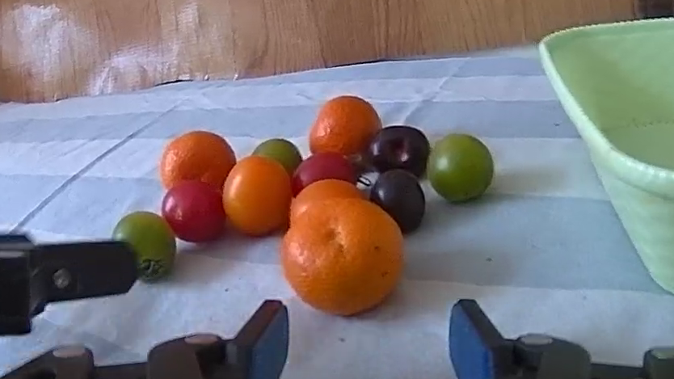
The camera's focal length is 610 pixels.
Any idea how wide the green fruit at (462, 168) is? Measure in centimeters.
2.7
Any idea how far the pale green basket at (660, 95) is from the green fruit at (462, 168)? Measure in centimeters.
12.0
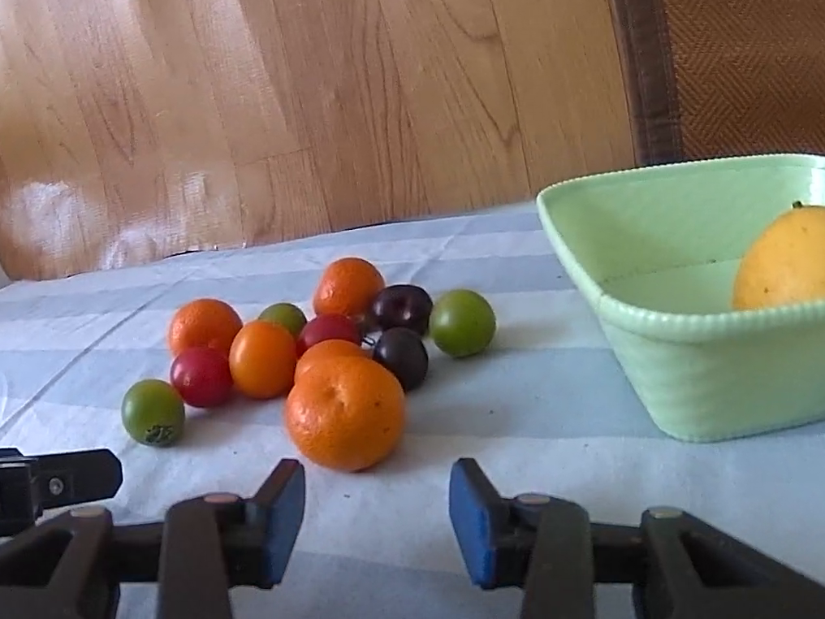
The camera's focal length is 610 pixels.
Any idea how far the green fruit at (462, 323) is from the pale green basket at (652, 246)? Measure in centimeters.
11.6
